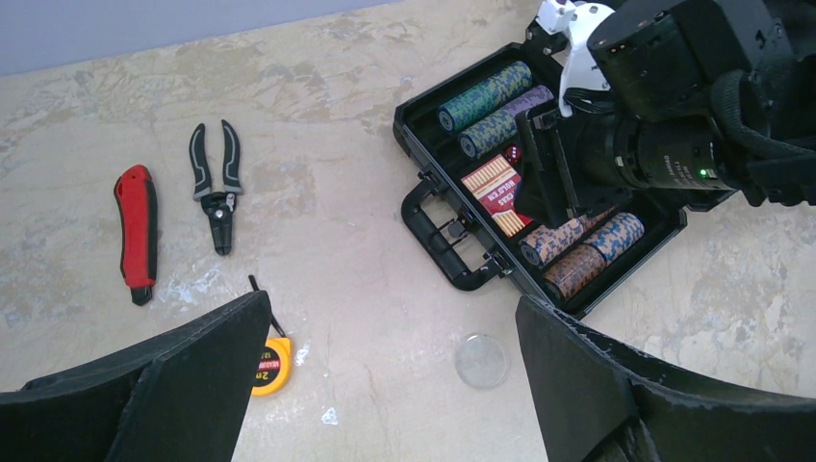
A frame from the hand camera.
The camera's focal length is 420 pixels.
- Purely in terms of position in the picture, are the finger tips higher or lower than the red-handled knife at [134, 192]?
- The finger tips are lower in the picture.
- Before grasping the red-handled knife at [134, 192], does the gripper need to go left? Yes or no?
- yes
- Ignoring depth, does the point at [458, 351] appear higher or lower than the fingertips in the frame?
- In the frame, the point at [458, 351] appears lower than the fingertips.
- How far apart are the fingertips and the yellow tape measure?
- Roughly 32.4 cm.
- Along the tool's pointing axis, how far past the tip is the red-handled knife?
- Close to 26.5 cm.
